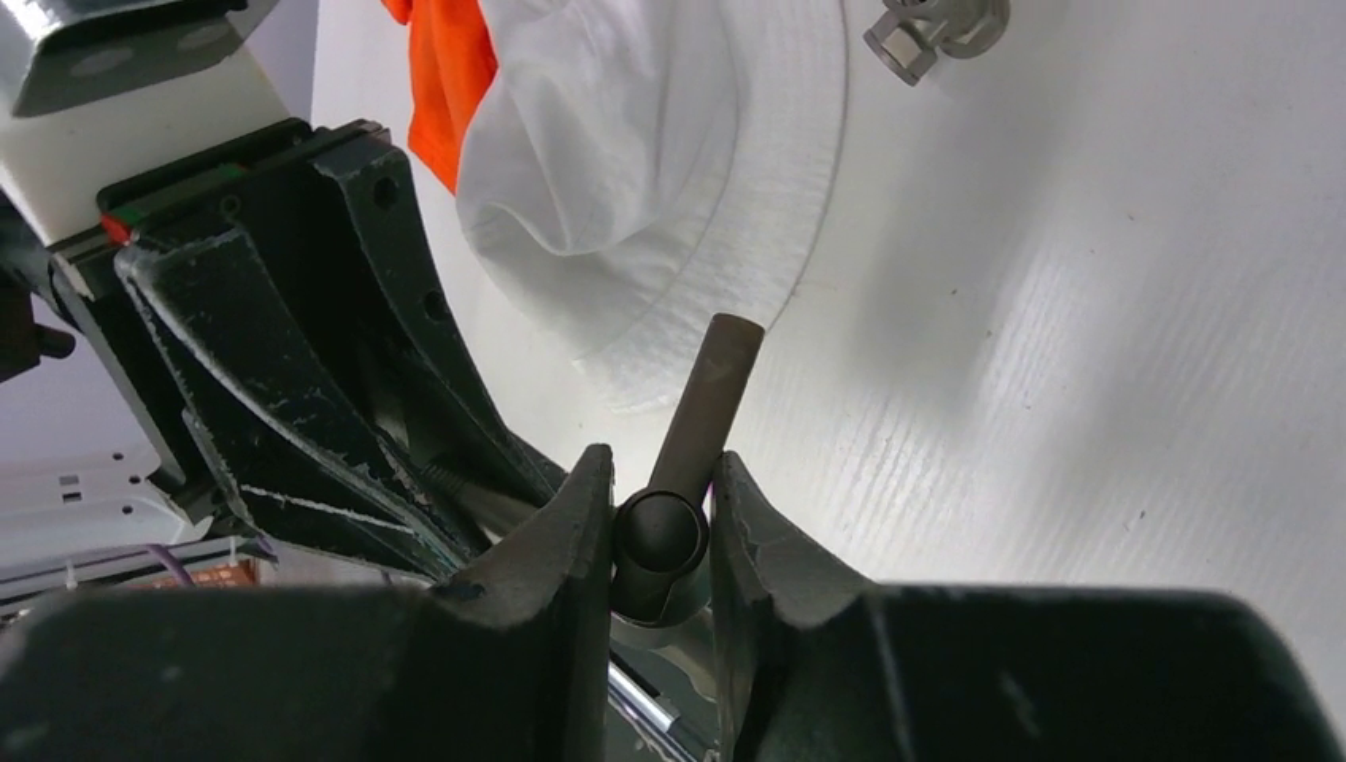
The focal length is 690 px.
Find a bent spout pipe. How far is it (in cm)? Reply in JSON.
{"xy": [703, 405], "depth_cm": 14.9}
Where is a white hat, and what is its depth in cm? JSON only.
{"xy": [667, 175], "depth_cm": 30.7}
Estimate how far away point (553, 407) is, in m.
0.431
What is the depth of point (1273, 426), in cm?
20.2
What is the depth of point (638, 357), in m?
0.333
